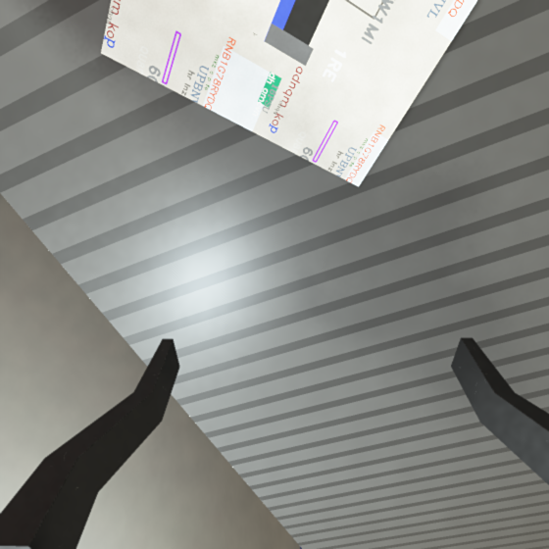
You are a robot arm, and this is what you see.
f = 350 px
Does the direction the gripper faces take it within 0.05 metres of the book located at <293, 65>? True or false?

false

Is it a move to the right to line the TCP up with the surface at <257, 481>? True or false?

false

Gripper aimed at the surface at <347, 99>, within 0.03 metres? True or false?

false

